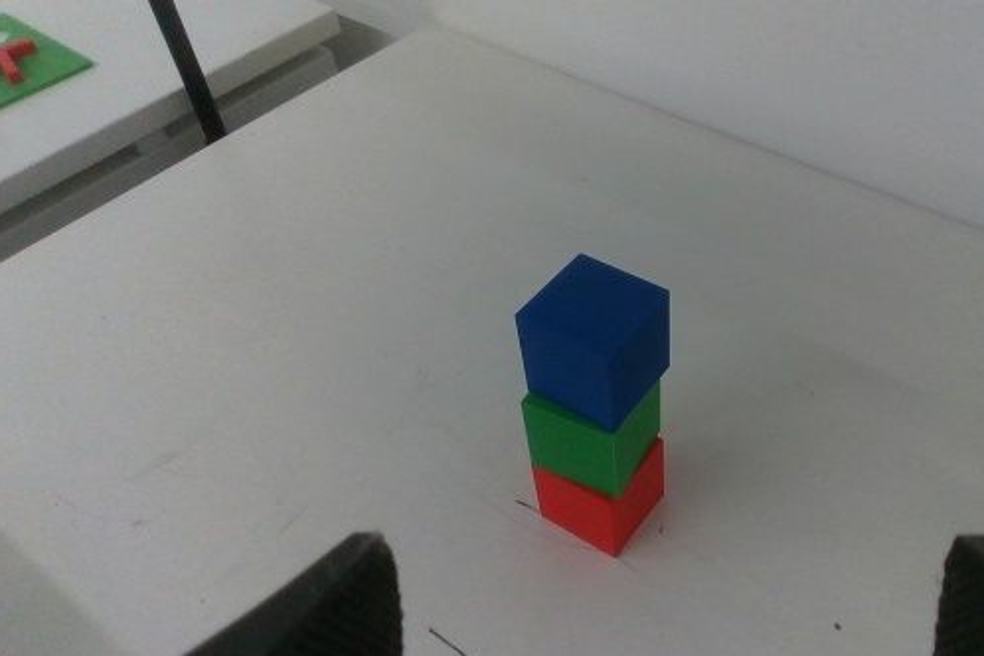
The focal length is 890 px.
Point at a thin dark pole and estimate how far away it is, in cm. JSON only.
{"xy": [192, 70], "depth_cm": 75.6}
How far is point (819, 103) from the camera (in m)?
0.67
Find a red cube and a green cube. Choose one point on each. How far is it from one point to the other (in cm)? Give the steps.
Red cube: pixel (599, 500), depth ~ 45.1 cm
Green cube: pixel (589, 445), depth ~ 42.0 cm
Gap in the image plane ~ 3.1 cm
Depth gap = 45.1 - 42.0 = 3.1 cm
Straight-line distance = sqrt(gap in the image plane**2 + depth gap**2) = sqrt(3.1**2 + 3.1**2) = 4.4 cm
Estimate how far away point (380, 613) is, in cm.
10.7
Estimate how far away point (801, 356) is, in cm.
57.4
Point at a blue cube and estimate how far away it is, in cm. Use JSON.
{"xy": [595, 342], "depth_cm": 37.5}
